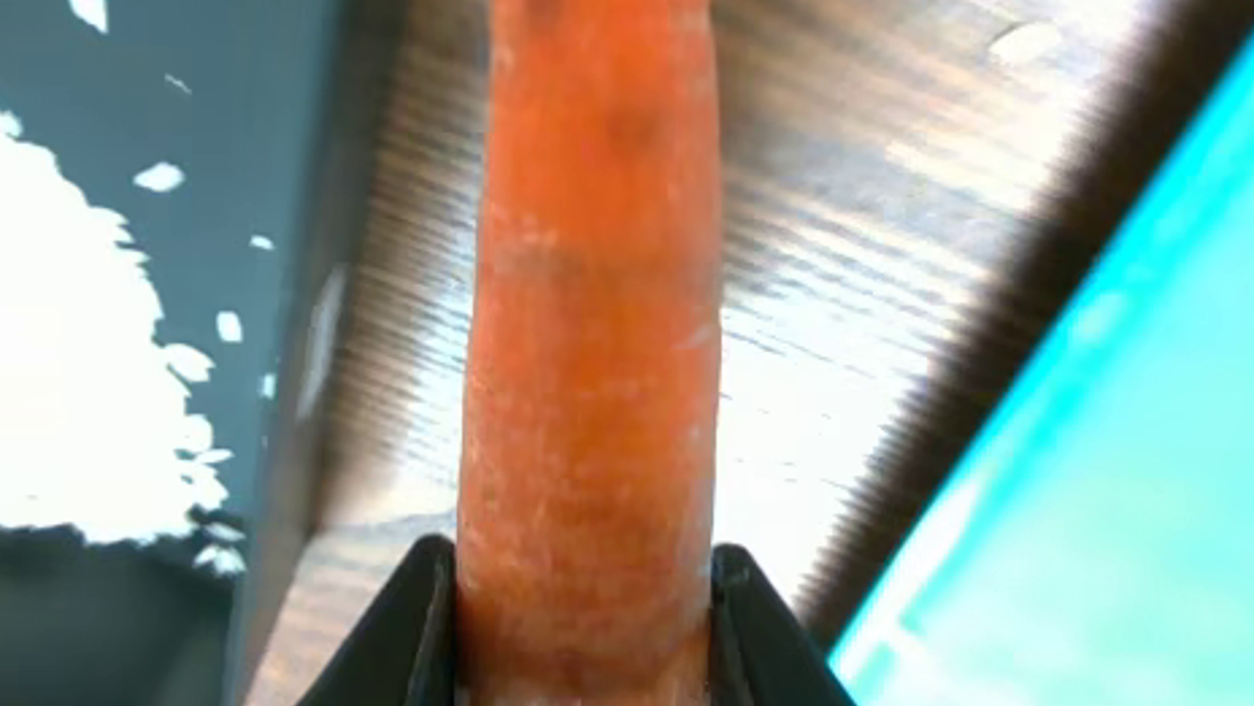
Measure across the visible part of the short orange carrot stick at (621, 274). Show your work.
Physical span: about 2.0 cm
Edges: (478, 270), (716, 277)
Apparent span = sqrt((716 - 478)^2 + (277 - 270)^2) = 238 px
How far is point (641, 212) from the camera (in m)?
0.068
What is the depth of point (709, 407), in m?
0.072
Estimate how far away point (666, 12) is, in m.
0.069
